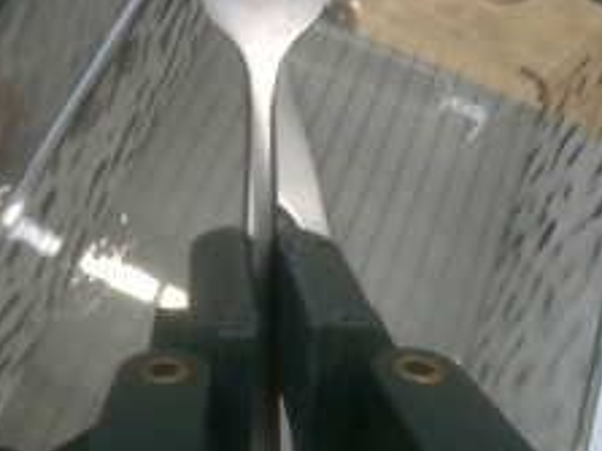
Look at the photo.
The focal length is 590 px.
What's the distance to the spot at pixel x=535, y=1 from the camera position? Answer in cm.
24.8 centimeters
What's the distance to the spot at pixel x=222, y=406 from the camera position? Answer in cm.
7.4 centimeters
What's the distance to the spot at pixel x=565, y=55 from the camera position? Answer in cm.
26.1 centimeters
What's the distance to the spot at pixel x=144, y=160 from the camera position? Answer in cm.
23.1 centimeters
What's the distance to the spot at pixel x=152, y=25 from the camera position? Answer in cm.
18.6 centimeters
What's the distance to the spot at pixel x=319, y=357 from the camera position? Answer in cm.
7.6 centimeters
